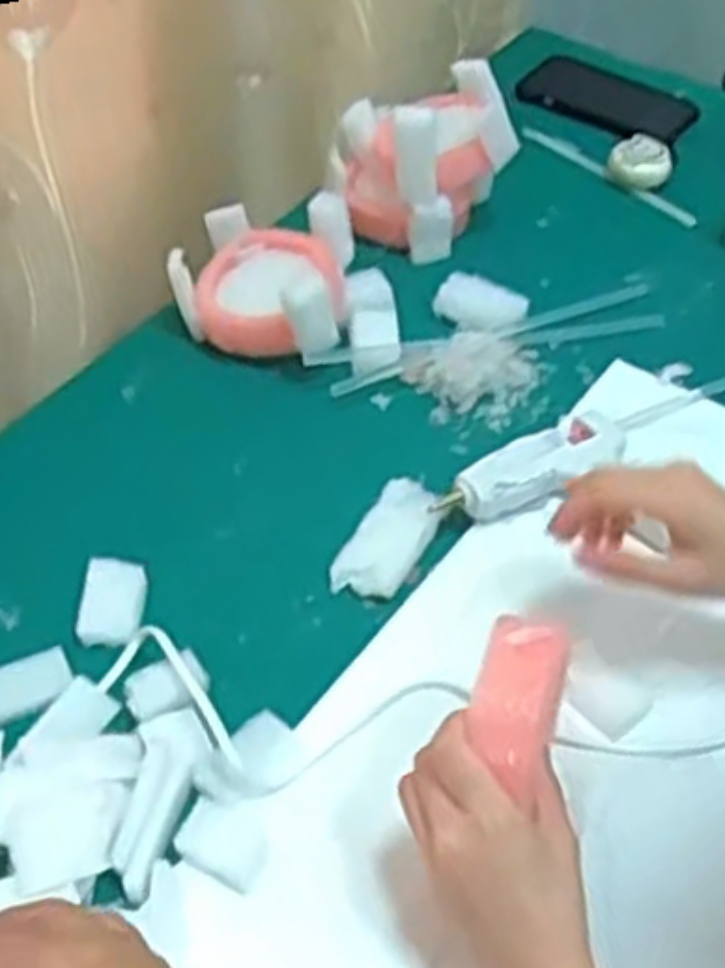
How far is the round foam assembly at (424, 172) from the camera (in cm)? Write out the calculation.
Opposite edges: (330, 191), (511, 120)
Physical span: about 14.4 cm
Span in pixels = sqrt((511 - 330)^2 + (191 - 120)^2) = 194 px
Focal length: about 1280 px
Distance from the camera = focal length * physical span / span in pixels = 1280 * 14.4 / 194 = 95.0 cm
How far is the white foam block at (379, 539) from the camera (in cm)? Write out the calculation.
Opposite edges: (415, 480), (336, 593)
Physical span: about 8.1 cm
Span in pixels = sqrt((415 - 336)^2 + (593 - 480)^2) = 138 px
Distance from the camera = focal length * physical span / span in pixels = 1280 * 8.1 / 138 = 75.1 cm
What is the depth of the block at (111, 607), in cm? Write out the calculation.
Opposite edges: (111, 558), (111, 646)
Physical span: about 4.9 cm
Span in pixels = 646 - 558 = 88 px
Distance from the camera = focal length * physical span / span in pixels = 1280 * 4.9 / 88 = 71.3 cm
